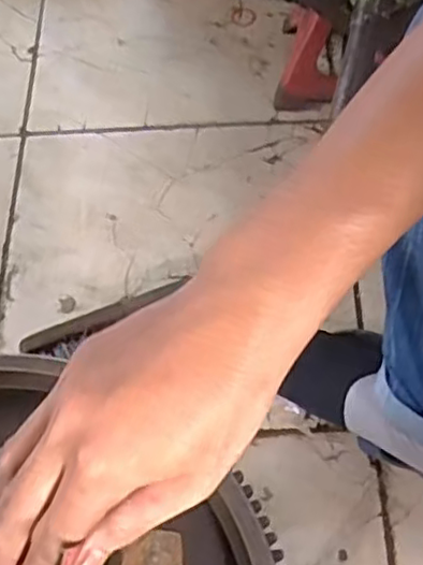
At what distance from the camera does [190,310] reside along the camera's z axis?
0.274 metres

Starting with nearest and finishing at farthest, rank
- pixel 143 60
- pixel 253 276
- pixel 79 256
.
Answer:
pixel 253 276 < pixel 79 256 < pixel 143 60

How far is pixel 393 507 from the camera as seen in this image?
69.1 centimetres

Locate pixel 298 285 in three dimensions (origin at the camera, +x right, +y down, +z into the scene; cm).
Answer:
(3.4, 0.1, 27.2)

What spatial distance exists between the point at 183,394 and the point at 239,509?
12.1cm

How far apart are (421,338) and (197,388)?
1.086 feet

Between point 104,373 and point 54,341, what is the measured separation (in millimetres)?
504

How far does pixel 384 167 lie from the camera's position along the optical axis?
0.278m

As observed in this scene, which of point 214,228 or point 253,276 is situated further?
point 214,228

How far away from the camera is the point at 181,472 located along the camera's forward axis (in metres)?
0.268

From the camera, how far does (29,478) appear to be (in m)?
0.276

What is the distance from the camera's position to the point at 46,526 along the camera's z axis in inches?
10.69

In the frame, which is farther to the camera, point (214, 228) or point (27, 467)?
point (214, 228)

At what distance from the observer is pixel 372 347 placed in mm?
736

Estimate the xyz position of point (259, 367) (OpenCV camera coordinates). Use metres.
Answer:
(0.018, 0.033, 0.270)

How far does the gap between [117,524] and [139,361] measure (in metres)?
0.066

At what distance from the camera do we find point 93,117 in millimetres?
941

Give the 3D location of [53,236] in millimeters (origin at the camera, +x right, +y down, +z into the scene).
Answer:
(-188, -54, 860)

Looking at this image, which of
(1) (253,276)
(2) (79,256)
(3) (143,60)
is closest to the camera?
(1) (253,276)

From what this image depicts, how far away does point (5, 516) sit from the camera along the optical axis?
28.4 centimetres

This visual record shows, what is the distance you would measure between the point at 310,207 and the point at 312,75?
65.0 cm

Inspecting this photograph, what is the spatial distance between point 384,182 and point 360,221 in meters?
0.019

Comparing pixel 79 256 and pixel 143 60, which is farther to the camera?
pixel 143 60
